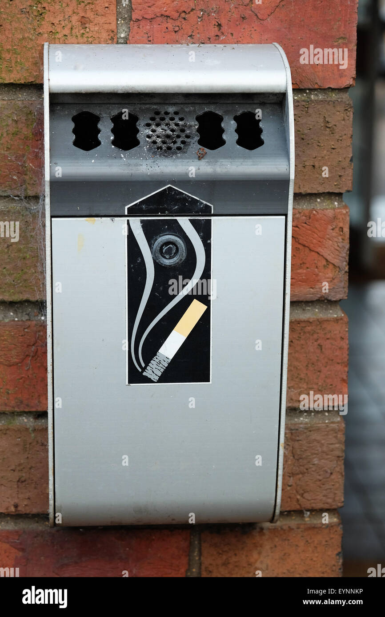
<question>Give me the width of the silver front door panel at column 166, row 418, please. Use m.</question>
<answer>about 0.150 metres</answer>
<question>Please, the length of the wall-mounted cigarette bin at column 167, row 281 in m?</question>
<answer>about 0.310 metres</answer>
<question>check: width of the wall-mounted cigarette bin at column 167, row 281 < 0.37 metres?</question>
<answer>yes</answer>
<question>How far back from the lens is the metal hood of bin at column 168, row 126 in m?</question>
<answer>about 0.680 metres</answer>
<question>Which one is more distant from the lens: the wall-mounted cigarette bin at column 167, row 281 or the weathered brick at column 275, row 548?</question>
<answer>the weathered brick</answer>
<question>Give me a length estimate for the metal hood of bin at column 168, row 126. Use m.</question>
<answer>about 0.156 metres</answer>
